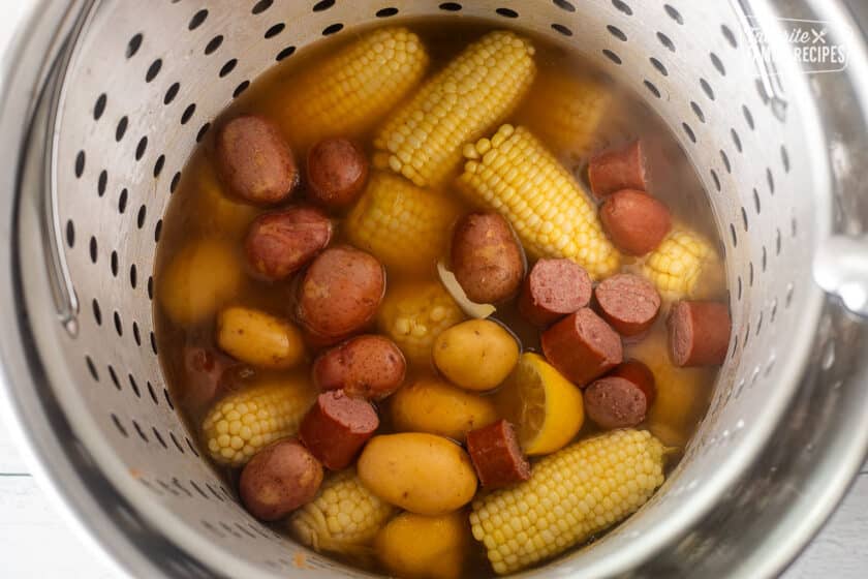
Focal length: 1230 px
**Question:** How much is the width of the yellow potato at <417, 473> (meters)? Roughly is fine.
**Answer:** 0.04

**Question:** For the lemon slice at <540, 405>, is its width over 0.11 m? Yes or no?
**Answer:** No.

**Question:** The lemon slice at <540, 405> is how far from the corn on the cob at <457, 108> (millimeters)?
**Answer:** 154

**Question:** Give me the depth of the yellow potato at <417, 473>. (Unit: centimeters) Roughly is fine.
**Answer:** 55

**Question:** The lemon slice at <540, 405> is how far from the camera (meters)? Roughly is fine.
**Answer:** 0.57

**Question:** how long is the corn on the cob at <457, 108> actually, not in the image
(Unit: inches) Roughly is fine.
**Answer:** 4

